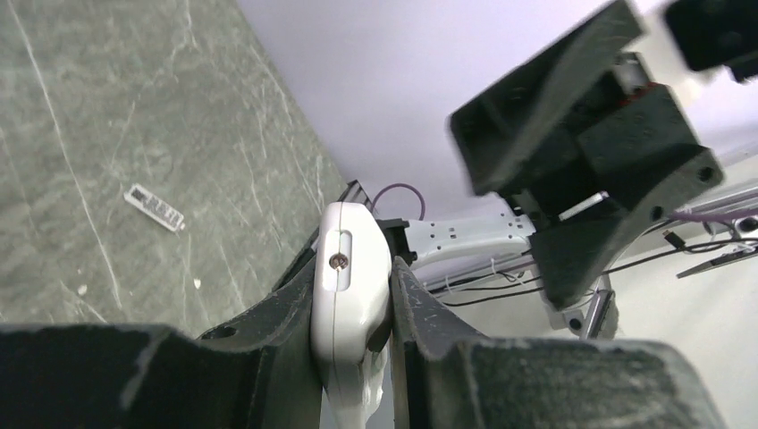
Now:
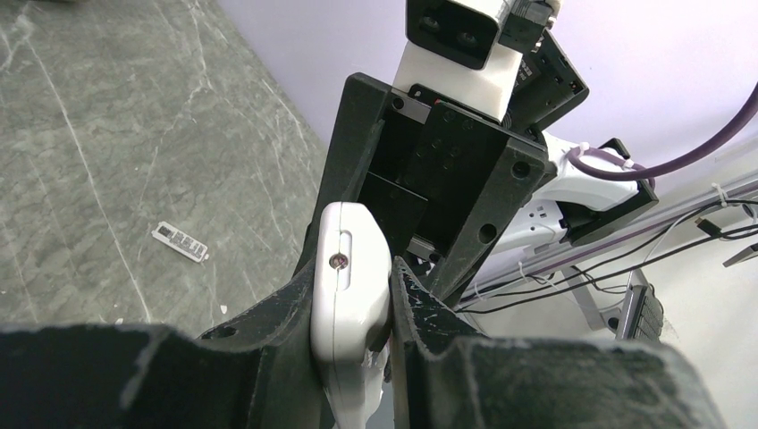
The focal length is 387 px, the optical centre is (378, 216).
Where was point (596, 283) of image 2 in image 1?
hidden
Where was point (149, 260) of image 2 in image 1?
[119, 225]
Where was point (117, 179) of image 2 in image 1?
[88, 132]
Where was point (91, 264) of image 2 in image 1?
[54, 224]
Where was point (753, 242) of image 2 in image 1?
[713, 257]
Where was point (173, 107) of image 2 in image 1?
[154, 61]
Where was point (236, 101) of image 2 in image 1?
[221, 64]
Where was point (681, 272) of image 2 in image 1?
[637, 280]
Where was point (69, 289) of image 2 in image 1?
[26, 249]
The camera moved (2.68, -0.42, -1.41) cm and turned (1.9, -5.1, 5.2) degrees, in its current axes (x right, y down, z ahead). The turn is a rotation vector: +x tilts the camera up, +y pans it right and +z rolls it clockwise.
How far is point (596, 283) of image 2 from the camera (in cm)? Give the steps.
In image 1: hidden, so can't triangulate
Depth ~ 77.9 cm
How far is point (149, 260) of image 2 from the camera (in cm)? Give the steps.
In image 1: (119, 225)
Lens distortion: small
With the camera's turn undone = (119, 225) rotated by (-1.9, 5.1, -5.2) degrees = (168, 258)
Shift in x = 168 - 149 = 19 px
Pixels from centre = 168 - 378 = -210 px
Depth = (focal length * move right - pixels from centre * move ahead) / shift = (387 * 2.68 - (-210) * (-1.41)) / 19 = (1037.16 - 296.1) / 19 = 741.06 / 19 = 39.0 cm
